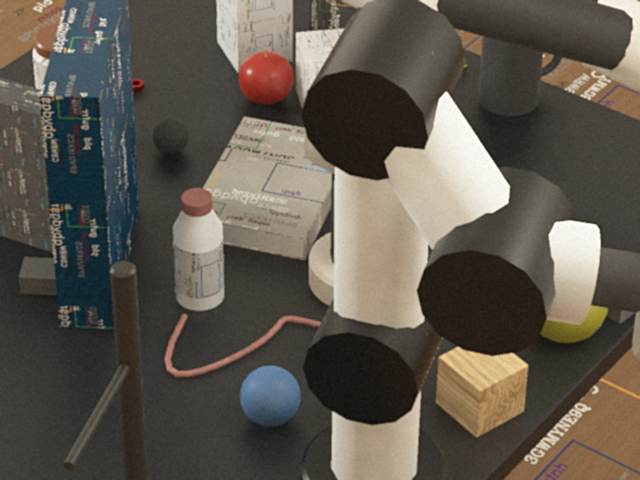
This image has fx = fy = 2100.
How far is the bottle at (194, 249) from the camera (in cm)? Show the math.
Physical size ≈ 4.7 cm
Edge pixels: (174, 250), (222, 248)
Apparent size = √((222 − 174)² + (250 − 248)²) = 48 px
Distance = focal length × physical size ÷ apparent size = 2100 × 4.7 ÷ 48 = 205.6 cm
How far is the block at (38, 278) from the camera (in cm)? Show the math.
Physical size ≈ 3.7 cm
Edge pixels: (38, 258), (38, 293)
Apparent size = 293 − 258 = 35 px
Distance = focal length × physical size ÷ apparent size = 2100 × 3.7 ÷ 35 = 222.0 cm
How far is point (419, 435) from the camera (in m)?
1.921
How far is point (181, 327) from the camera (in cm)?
208.4
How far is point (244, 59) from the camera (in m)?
2.435
